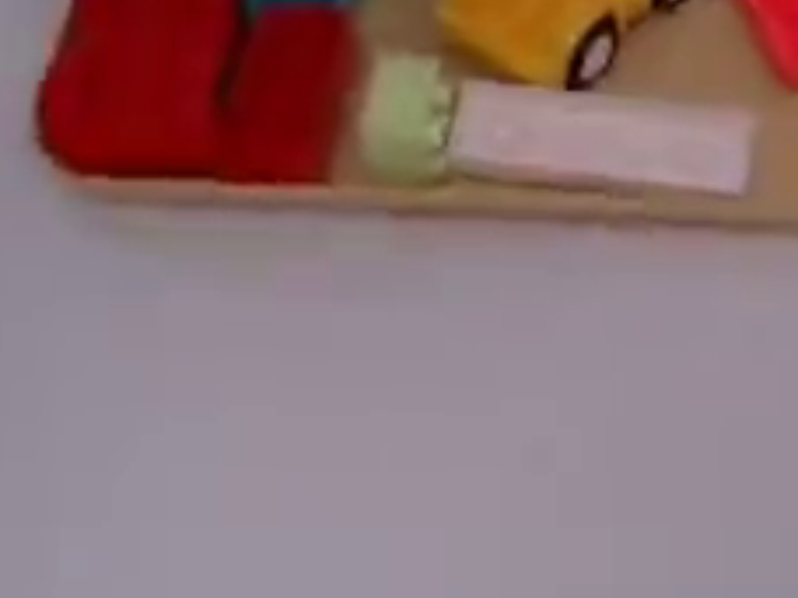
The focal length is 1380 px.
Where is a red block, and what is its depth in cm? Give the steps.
Location: (295, 71)
Endpoints: (232, 81), (344, 111)
Size in pixels = √((344 - 232)² + (111 - 81)²) = 116 px
Physical size ≈ 3.8 cm
Distance from the camera = focal length × physical size / size in pixels = 1380 × 3.8 / 116 = 45.2 cm
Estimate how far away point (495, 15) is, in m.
0.46
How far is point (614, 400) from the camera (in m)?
0.40
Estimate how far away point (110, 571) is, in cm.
37.9
